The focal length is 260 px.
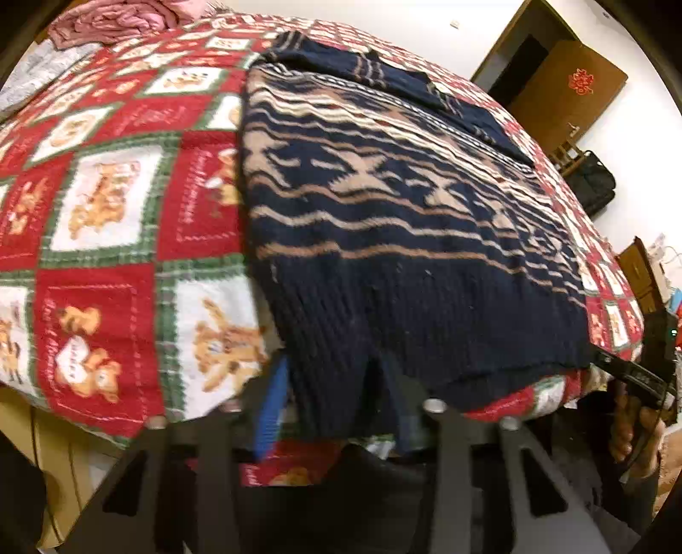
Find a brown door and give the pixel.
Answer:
(567, 90)

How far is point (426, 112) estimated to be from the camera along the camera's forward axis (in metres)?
0.264

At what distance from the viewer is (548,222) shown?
25.5cm

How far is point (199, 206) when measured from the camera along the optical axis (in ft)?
0.376

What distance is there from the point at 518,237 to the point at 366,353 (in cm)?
18.4

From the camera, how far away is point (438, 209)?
0.512 feet

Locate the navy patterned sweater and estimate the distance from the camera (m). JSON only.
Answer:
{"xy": [405, 222], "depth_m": 0.138}

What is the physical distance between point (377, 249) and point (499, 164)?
303 mm

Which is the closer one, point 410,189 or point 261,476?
point 261,476

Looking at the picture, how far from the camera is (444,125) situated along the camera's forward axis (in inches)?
10.35

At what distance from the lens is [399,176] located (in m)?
0.157

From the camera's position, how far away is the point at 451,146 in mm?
230

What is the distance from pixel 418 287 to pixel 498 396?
100mm

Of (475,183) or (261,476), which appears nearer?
(261,476)

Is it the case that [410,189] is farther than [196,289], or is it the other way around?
[410,189]

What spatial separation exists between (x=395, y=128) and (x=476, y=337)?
0.612ft

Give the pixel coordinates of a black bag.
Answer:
[597,188]

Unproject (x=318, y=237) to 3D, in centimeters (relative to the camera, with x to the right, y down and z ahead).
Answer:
(-0.7, -2.4, 11.6)

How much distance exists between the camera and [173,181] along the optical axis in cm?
11.4

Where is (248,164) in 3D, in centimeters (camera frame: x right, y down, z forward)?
(-4.3, -6.5, 11.7)
